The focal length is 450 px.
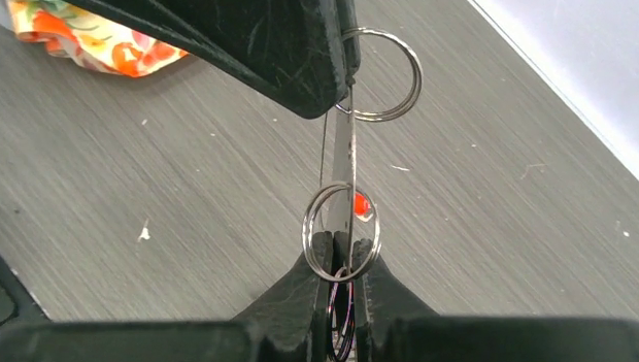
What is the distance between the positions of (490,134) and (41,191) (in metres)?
0.529

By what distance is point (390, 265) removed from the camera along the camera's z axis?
0.484m

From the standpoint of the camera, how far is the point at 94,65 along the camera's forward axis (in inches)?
17.90

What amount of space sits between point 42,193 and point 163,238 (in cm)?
11.3

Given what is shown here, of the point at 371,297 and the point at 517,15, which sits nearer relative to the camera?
the point at 371,297

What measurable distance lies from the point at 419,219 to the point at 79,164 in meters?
0.361

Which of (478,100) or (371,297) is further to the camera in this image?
(478,100)

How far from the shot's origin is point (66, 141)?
0.447 meters

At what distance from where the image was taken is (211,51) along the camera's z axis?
0.090 metres

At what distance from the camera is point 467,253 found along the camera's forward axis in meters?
0.519

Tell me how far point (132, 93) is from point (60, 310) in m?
0.226

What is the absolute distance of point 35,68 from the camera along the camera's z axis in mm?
469

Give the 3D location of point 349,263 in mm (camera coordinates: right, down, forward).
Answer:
(8, 21, 113)

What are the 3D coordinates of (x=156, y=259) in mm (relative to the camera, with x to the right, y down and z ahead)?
(-151, 73, 424)

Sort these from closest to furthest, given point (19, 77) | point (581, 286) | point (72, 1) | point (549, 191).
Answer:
point (72, 1)
point (19, 77)
point (581, 286)
point (549, 191)

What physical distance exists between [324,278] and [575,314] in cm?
54.7

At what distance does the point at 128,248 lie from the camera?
421 mm

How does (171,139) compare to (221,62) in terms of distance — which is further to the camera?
(171,139)

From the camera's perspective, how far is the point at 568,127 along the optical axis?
0.661 metres

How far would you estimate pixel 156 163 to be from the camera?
0.462m

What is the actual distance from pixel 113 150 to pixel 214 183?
0.334 feet

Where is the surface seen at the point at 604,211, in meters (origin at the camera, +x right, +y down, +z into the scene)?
(0.412, 0.045, 0.611)

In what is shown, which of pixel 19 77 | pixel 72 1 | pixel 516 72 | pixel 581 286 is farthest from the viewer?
pixel 516 72
